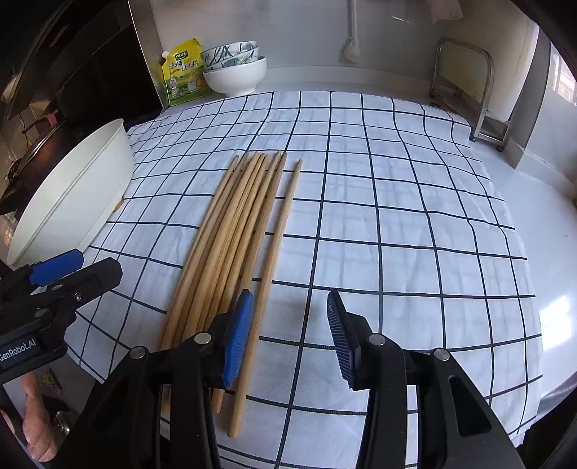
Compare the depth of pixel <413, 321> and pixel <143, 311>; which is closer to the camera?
pixel <413, 321>
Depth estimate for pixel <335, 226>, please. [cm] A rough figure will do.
approximately 17 centimeters
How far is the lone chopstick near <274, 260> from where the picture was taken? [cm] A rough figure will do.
approximately 15 centimeters
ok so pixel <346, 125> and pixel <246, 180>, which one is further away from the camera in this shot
pixel <346, 125>
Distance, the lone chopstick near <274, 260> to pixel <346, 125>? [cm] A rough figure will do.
approximately 22 centimeters
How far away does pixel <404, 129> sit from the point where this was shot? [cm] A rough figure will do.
approximately 25 centimeters
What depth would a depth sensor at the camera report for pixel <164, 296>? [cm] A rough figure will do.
approximately 15 centimeters
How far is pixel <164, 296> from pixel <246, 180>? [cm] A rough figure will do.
approximately 13 centimeters
